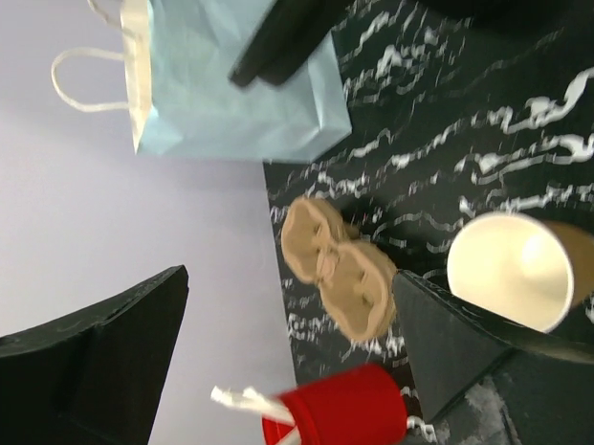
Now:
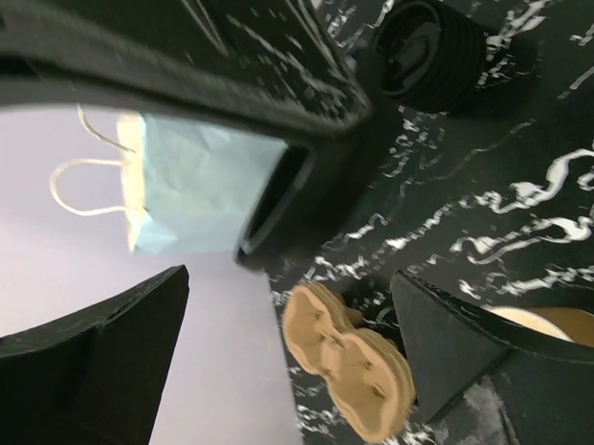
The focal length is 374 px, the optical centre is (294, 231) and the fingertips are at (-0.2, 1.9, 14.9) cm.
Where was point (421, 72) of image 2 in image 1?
out of view
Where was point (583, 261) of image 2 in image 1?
[585, 179]
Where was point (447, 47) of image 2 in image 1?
out of view
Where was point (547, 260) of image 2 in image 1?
[549, 178]
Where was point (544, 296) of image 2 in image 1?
[537, 213]
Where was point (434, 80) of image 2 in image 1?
out of view
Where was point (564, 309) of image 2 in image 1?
[555, 225]
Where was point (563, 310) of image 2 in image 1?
[555, 227]
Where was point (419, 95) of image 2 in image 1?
out of view
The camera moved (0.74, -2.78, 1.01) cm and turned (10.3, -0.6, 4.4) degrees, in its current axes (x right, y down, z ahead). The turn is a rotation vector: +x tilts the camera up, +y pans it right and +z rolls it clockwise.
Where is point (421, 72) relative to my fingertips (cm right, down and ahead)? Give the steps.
Match in image 1: out of view, so can't triangulate
Depth by eye ≈ 32.1 cm
Right of the camera ≈ 11.0 cm
Down from the camera ≈ -13.8 cm
Offset = (right, down, depth) - fingertips = (11.0, -13.8, 32.1) - (-0.2, 1.9, 14.9) = (11.2, -15.7, 17.2) cm
Between the fingers? no
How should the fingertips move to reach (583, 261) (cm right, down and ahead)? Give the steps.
Match in image 1: (585, 179)
Lens distortion: small
With the camera's turn undone = (585, 179) rotated by (-10.3, 0.6, -4.4) degrees = (585, 224)
Shift in y = 224 - 261 = -37 px
Pixels from centre = 224 - 231 = -7 px
Depth = (focal length × move down - pixels from centre × move ahead) / shift = (374 × (-2.78) - (-7) × 1.01) / (-37) = (-1039.72 - (-7.07)) / (-37) = -1032.65 / (-37) = 27.9 cm
Right of the camera ≈ 21.9 cm
Down from the camera ≈ 2.3 cm
Offset = (right, down, depth) - fingertips = (21.9, 2.3, 27.9) - (-0.2, 1.9, 14.9) = (22.1, 0.4, 13.0) cm
Between the fingers? no
